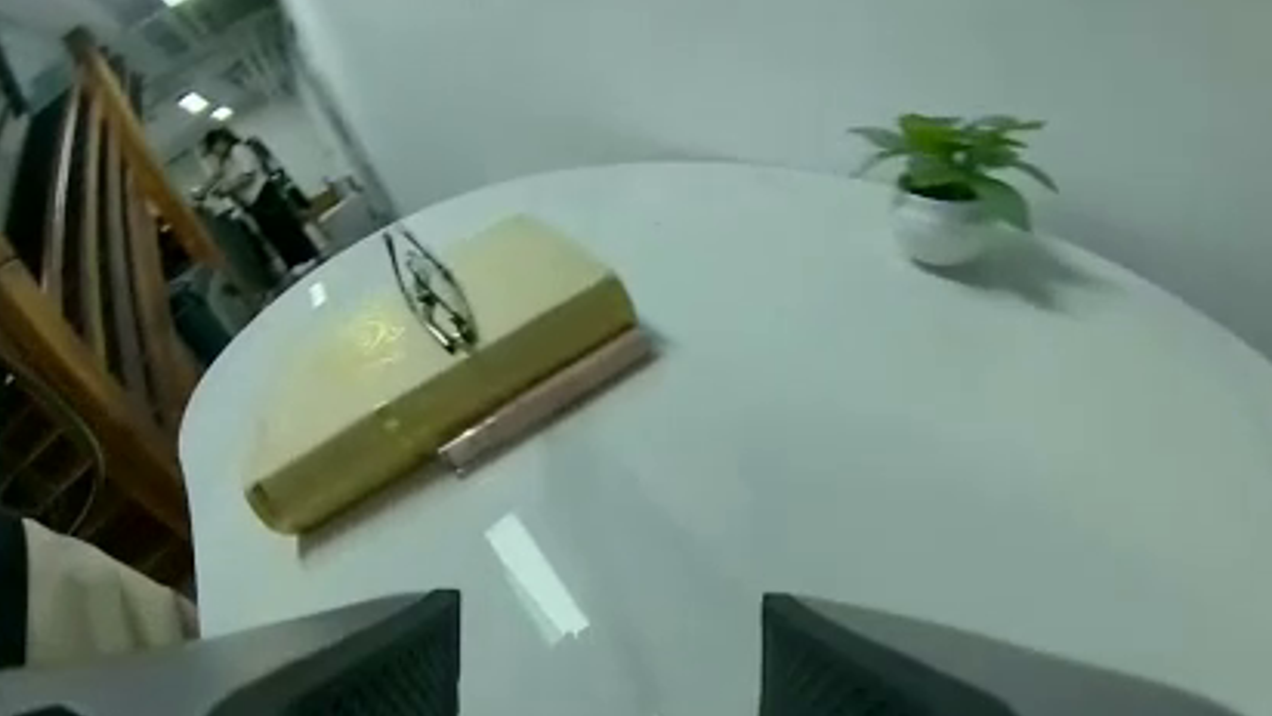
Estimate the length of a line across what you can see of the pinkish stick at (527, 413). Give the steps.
True span ≈ 12.4 cm
Opposite edges: (447, 464), (651, 336)
Apparent span = √((651 − 447)² + (464 − 336)²) = 241 px
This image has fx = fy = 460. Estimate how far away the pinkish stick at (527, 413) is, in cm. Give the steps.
Distance = focal length × true span ÷ apparent span = 460 × 12.4 ÷ 241 = 23.7 cm
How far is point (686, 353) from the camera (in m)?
0.239
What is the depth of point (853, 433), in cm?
17.2
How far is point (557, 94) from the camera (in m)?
0.600
